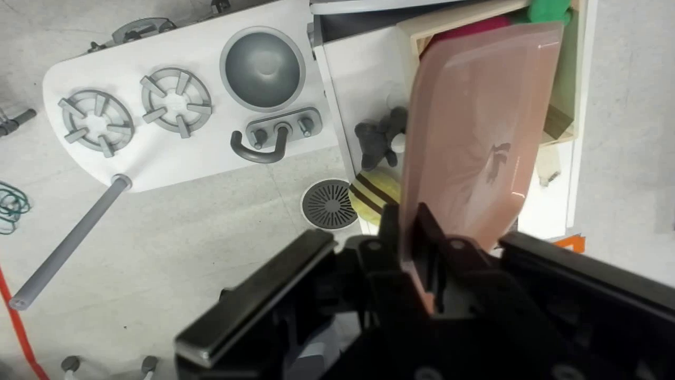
**I want to know how far the spot at 204,214 is from the camera. Give it in centimeters.**
about 146.2 cm

**I want to know how far the spot at 165,268 is from the camera. Give it in centimeters.**
about 159.2 cm

**Is the spot at 399,51 more than 20 cm from where the picture was taken?**
yes

